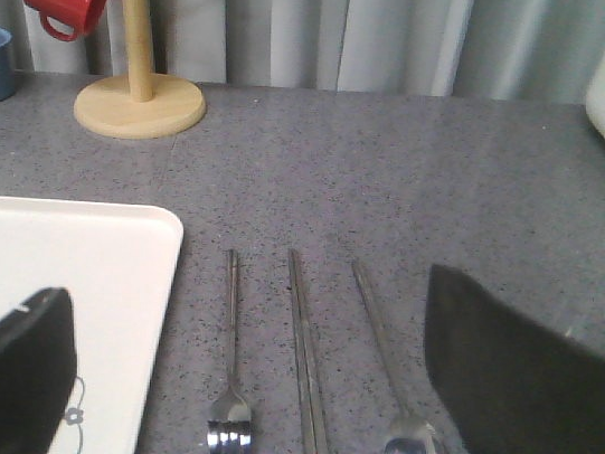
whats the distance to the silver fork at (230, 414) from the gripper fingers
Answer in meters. The fingertips are 0.233 m from the silver fork at (230, 414).
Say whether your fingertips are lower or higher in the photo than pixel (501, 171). The fingertips are lower in the photo.
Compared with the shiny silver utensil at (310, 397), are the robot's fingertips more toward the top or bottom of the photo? The robot's fingertips are closer to the top edge than the shiny silver utensil at (310, 397).
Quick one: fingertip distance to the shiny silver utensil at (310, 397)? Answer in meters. It measures 0.243 m.
